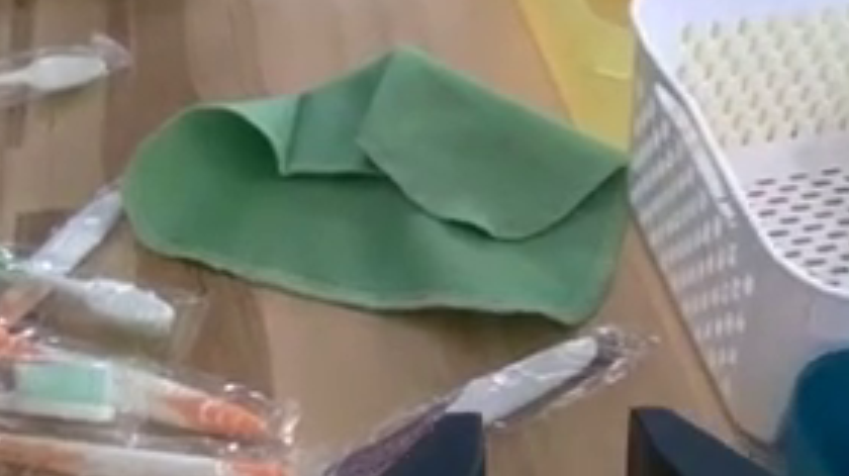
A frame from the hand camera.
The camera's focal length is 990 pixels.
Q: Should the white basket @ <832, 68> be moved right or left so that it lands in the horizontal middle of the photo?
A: left
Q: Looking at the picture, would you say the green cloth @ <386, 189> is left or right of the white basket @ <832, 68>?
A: left
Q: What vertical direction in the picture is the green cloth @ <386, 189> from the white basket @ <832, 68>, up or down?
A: down
